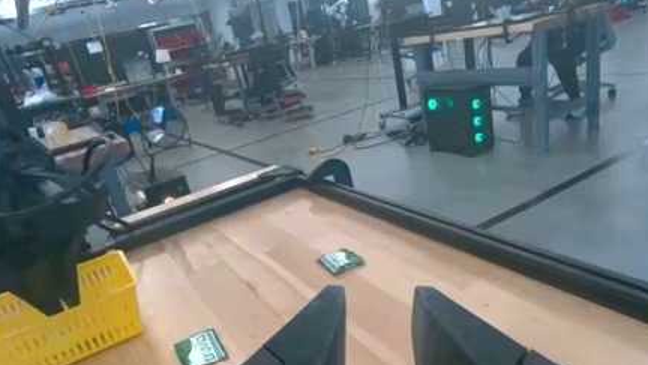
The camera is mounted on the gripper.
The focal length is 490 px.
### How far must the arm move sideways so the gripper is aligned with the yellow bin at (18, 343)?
28.4 cm left, roughly.

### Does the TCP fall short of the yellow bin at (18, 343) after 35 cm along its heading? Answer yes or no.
no

